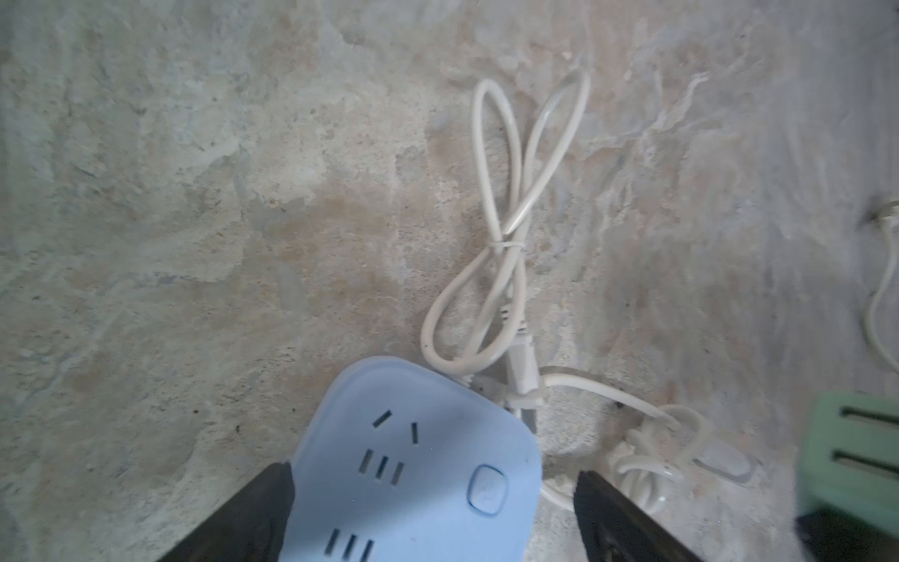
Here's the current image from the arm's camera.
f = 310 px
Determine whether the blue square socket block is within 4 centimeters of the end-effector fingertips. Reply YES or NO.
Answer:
YES.
